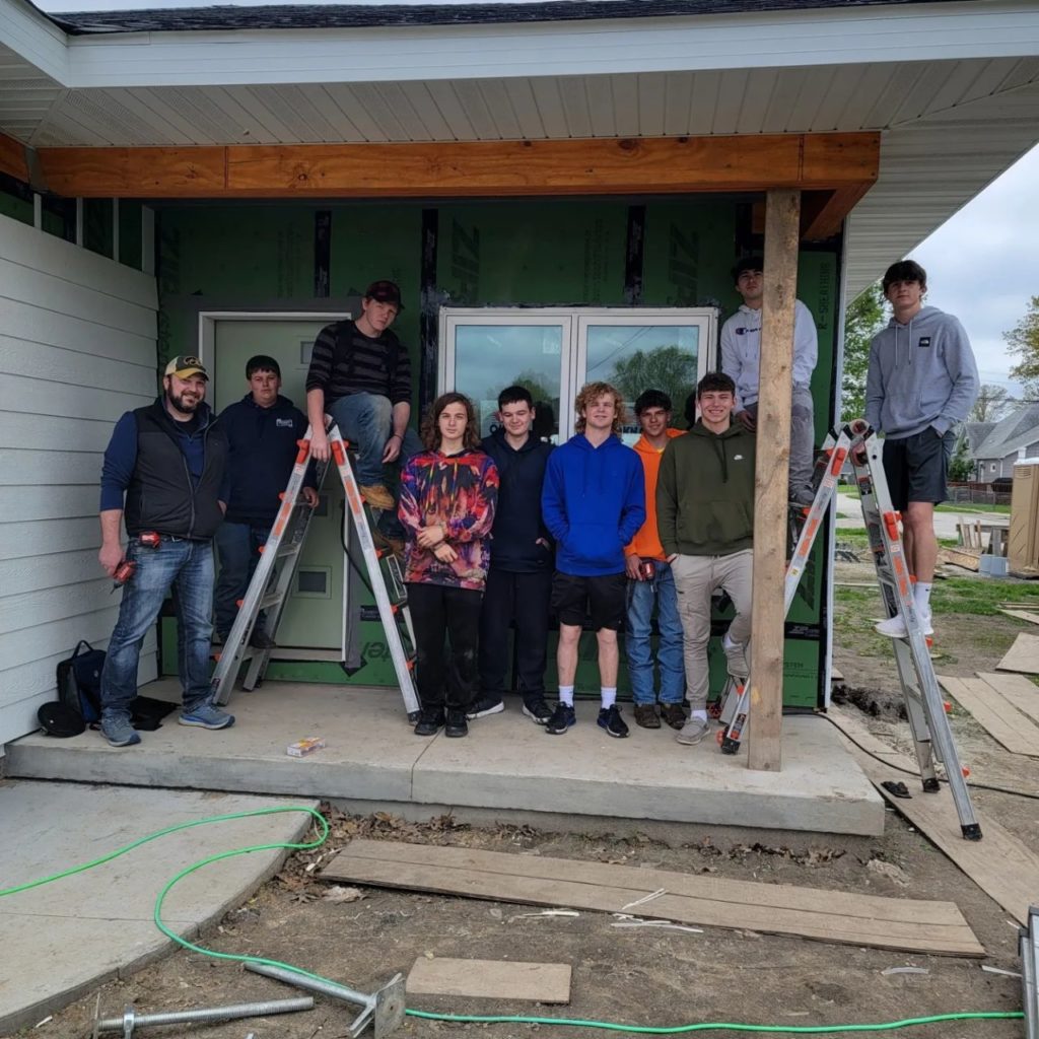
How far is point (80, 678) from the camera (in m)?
3.90
